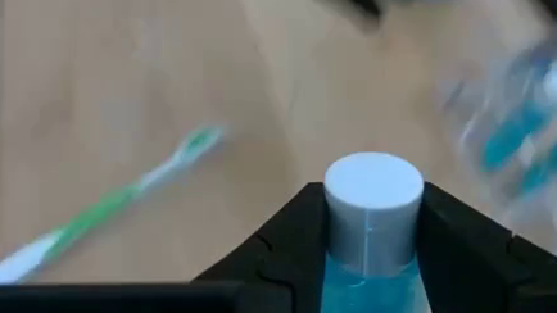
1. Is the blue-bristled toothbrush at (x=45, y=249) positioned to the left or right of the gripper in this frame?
left
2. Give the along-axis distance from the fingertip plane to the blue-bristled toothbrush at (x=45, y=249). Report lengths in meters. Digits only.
0.102
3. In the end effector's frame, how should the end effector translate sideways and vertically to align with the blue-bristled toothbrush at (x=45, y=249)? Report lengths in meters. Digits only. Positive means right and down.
(-0.174, 0.093)
